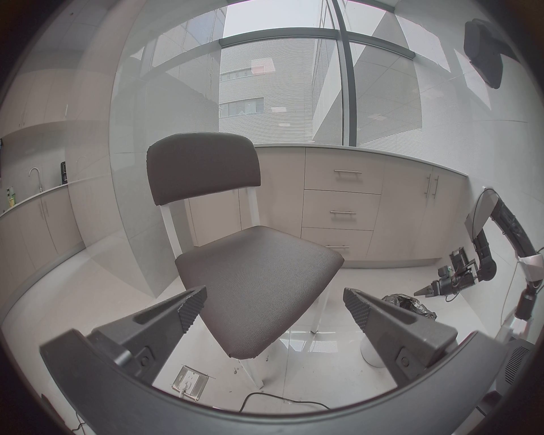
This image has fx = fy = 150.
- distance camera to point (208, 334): 0.536 meters.
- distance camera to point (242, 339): 0.181 meters.
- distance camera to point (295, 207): 0.828 meters.
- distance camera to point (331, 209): 0.796 meters.
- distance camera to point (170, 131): 0.690 meters.
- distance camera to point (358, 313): 0.071 meters.
